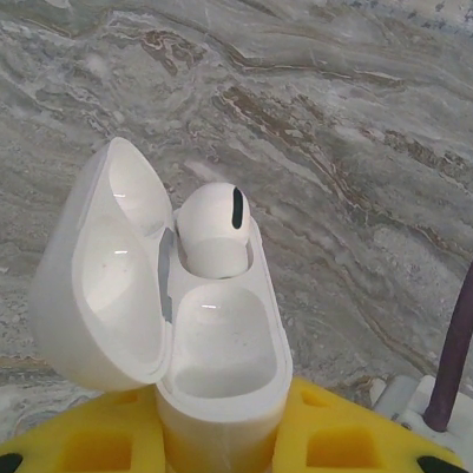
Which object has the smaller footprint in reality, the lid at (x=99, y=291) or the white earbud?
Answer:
the white earbud
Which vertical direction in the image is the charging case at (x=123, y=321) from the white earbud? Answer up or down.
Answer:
down
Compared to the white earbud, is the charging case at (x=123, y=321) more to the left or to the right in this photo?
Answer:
left
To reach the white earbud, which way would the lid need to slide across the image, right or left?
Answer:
right
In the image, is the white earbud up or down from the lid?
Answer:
up
